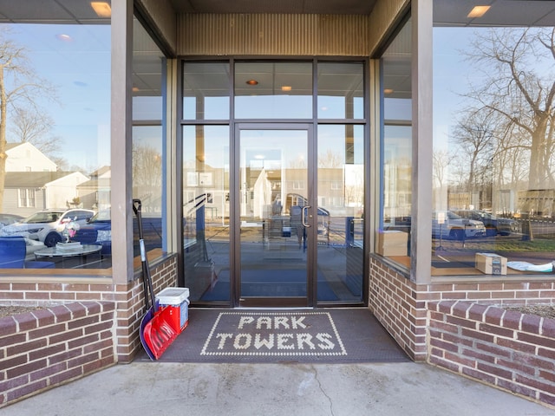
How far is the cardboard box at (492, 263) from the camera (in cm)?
249.2
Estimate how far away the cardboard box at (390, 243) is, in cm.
312.6
